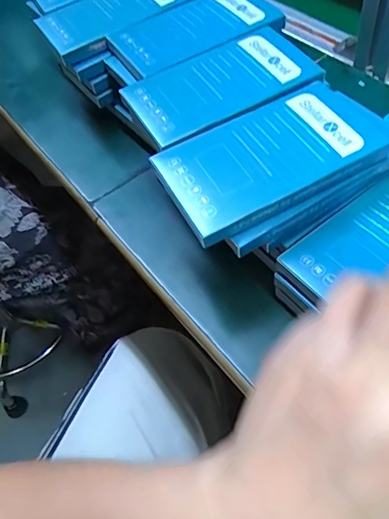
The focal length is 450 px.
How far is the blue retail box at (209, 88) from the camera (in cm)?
33.5
